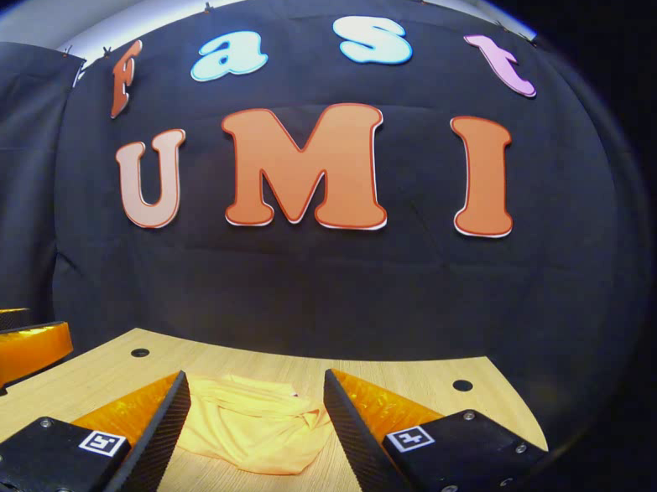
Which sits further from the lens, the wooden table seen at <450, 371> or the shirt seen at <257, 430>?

The wooden table

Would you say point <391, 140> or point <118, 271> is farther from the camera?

Point <118, 271>

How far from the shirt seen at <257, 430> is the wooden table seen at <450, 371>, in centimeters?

46.0 cm

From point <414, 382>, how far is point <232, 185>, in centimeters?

63.5 cm

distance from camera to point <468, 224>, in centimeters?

52.4 cm

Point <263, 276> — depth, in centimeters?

58.6 cm

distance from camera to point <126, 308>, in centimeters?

60.9 cm

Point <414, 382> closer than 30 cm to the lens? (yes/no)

No

